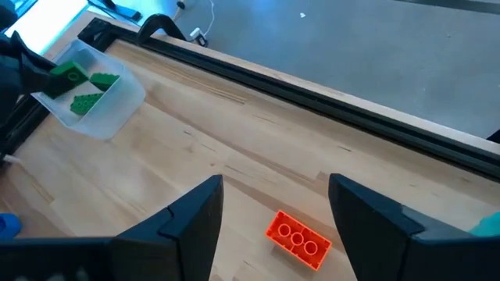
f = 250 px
Is the width of the red block at (x=298, y=236) above 0.02m? (Y/N)

Y

Could you estimate how far the red block at (x=298, y=236) is from the camera? Reply in plain English.

It's about 0.274m away.

What's your best estimate of how long the red block at (x=298, y=236) is? Reply in plain English.

I'd guess 0.066m.

